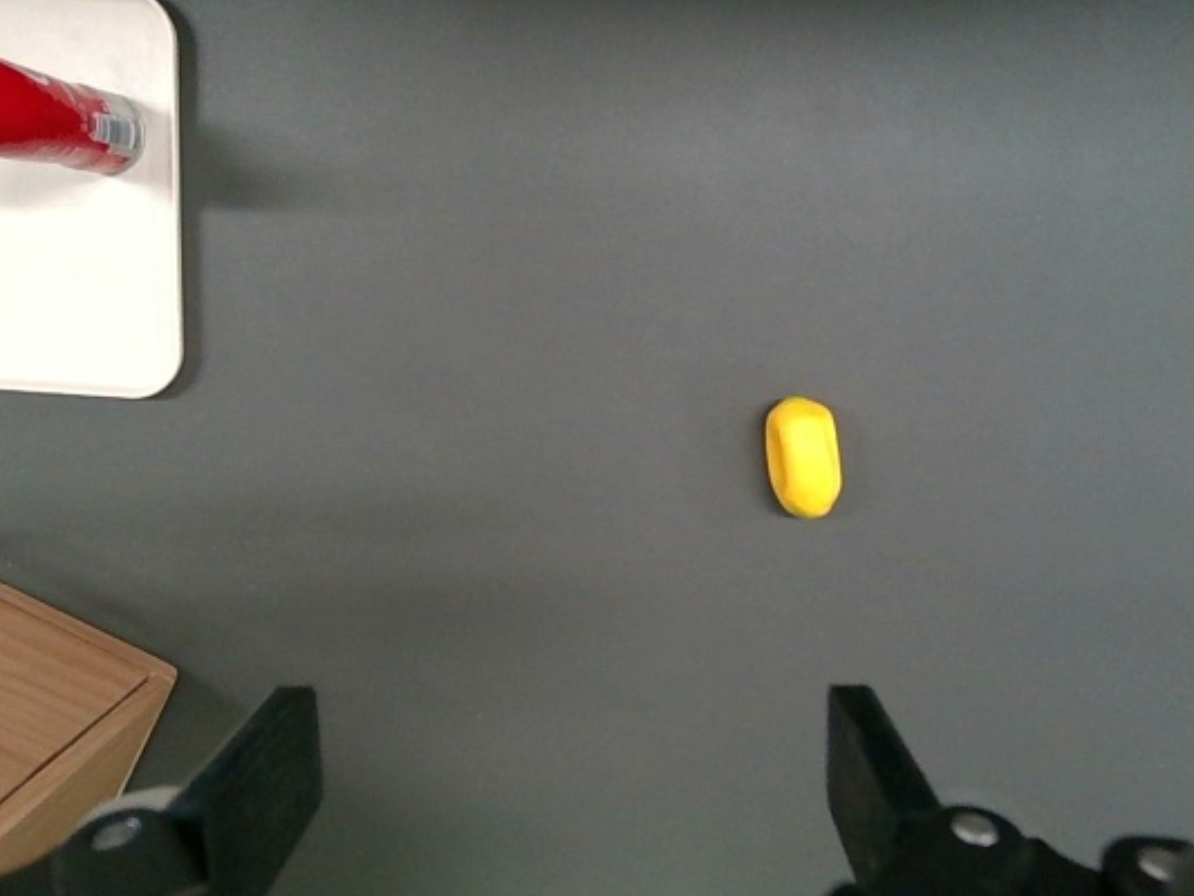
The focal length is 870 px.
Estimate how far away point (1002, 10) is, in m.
0.554
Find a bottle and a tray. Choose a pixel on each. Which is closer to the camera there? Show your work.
Bottle: pixel (16, 110), depth ~ 44.5 cm
Tray: pixel (25, 272), depth ~ 57.6 cm
Comparison: 44.5 < 57.6
Answer: bottle
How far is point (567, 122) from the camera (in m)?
0.564
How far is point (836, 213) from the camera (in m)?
0.575
